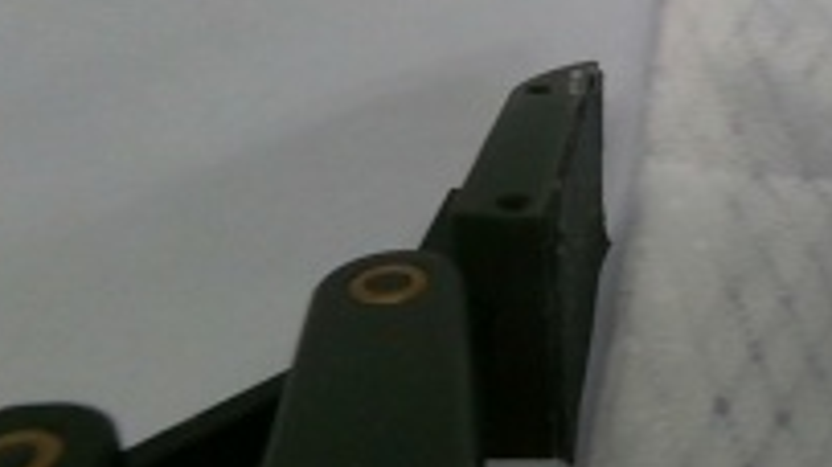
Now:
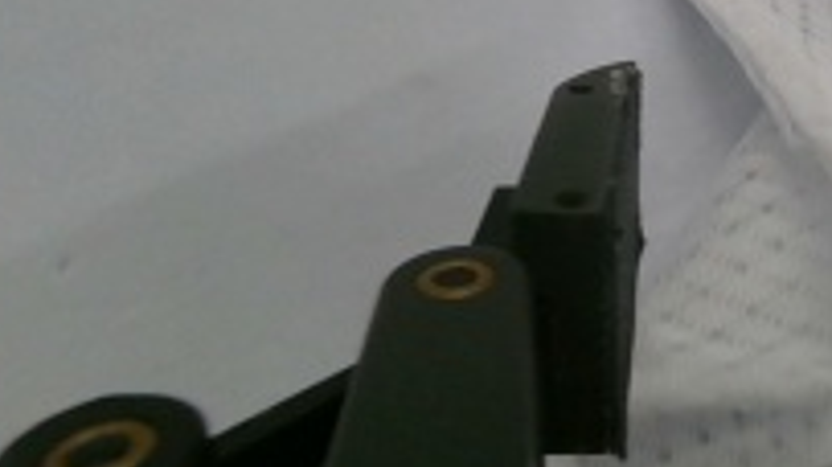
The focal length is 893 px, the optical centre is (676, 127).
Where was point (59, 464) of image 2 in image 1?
on the gripper
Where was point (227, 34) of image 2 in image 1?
hidden
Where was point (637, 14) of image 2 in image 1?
out of view
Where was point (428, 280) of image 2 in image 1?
on the gripper
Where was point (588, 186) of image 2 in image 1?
on the gripper
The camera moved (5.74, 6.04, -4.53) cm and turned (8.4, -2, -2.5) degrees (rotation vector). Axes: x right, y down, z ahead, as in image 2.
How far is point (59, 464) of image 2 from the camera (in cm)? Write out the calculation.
Same point in image 1: it moves with the camera, so can't triangulate
Estimated depth: about 5.5 cm
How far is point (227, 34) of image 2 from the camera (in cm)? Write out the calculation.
Same point in image 1: hidden, so can't triangulate
Estimated depth: about 14.6 cm
